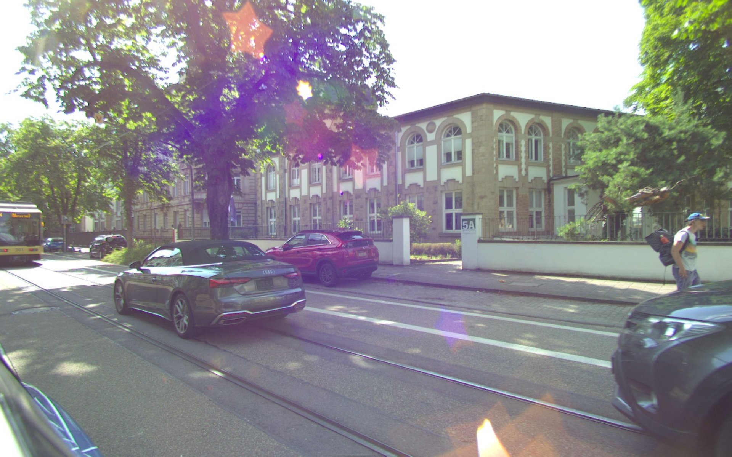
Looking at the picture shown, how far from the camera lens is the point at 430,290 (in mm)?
10071

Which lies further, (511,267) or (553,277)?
(511,267)

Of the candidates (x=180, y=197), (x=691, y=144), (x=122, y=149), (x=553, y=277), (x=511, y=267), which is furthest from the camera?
(x=180, y=197)

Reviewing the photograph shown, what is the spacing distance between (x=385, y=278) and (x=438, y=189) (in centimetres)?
1020

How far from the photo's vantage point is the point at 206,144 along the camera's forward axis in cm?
1454

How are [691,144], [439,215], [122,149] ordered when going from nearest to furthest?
[691,144], [439,215], [122,149]

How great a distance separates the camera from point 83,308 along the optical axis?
807 cm

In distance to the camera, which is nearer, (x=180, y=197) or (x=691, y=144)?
(x=691, y=144)

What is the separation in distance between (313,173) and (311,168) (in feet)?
1.41

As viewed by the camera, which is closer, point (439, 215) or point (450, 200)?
point (439, 215)

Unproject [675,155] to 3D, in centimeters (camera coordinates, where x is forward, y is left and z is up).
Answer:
(1396, -1158, 256)

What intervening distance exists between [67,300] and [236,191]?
368 inches

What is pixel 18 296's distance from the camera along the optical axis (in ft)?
32.4

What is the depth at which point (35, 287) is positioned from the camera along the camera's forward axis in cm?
1180

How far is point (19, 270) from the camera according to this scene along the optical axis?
1834 cm

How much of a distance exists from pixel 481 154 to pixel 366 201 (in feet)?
26.6

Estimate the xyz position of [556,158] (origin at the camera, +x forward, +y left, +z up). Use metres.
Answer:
(20.73, -10.68, 3.67)

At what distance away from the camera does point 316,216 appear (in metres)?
28.6

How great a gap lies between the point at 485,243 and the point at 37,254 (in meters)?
22.3

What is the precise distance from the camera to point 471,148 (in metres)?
19.6

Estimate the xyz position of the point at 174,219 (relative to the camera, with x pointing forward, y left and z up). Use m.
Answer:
(44.51, 21.79, 0.82)

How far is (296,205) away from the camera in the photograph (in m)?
29.4

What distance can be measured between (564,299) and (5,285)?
54.6 ft
